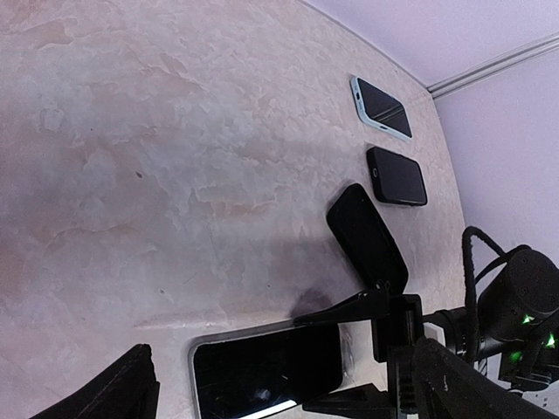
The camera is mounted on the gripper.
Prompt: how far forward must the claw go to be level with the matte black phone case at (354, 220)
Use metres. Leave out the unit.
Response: 0.23

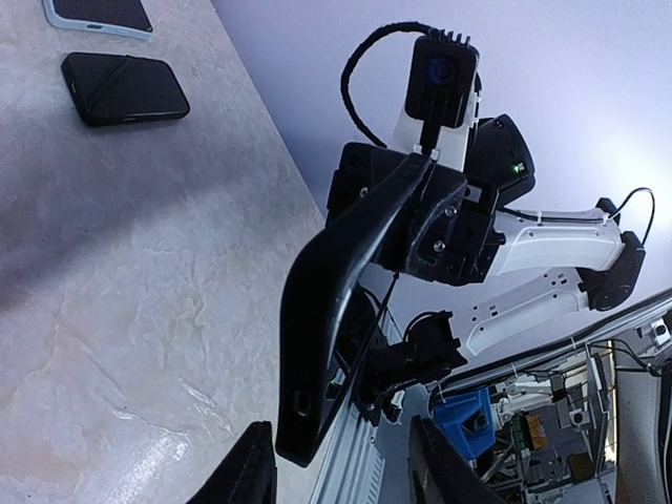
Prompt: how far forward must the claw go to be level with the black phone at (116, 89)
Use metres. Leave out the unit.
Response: 0.24

